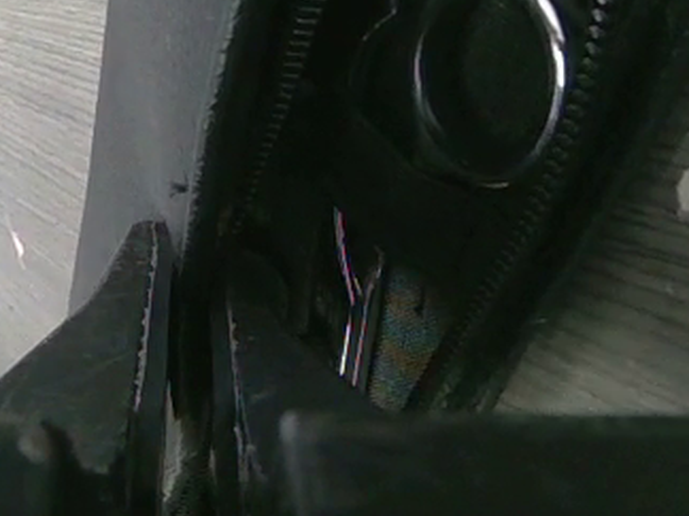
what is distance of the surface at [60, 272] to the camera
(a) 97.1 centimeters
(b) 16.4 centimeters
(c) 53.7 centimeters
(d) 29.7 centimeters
(d) 29.7 centimeters

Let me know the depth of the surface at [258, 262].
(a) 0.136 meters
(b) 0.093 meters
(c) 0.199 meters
(a) 0.136 meters

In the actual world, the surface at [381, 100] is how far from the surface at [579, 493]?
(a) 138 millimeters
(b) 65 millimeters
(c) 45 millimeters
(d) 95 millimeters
(d) 95 millimeters

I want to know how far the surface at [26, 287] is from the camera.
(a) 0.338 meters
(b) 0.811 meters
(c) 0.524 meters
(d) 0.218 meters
(a) 0.338 meters

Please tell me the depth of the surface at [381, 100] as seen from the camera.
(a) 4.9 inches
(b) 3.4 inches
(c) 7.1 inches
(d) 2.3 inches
(a) 4.9 inches

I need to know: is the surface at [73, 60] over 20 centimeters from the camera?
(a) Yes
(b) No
(a) Yes

